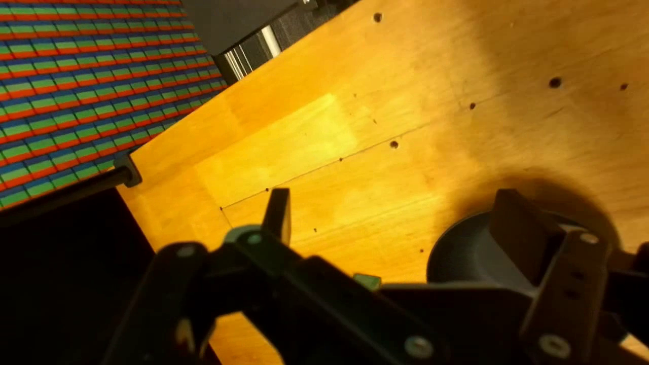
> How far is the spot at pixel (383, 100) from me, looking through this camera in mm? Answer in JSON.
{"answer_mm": 415}
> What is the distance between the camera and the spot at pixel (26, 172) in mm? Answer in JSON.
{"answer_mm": 591}
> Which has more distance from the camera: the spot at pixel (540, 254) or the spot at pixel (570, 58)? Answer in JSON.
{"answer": "spot at pixel (570, 58)"}
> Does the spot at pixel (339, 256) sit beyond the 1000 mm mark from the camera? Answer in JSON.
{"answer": false}
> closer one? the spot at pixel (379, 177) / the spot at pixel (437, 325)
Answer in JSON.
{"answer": "spot at pixel (437, 325)"}
